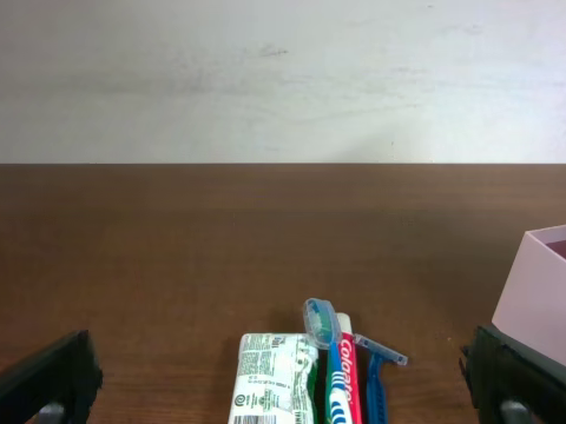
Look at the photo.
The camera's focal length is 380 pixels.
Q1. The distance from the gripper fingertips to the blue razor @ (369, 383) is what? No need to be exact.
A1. around 20 cm

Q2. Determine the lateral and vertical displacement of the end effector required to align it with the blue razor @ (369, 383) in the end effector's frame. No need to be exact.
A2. right: 6 cm, then down: 15 cm

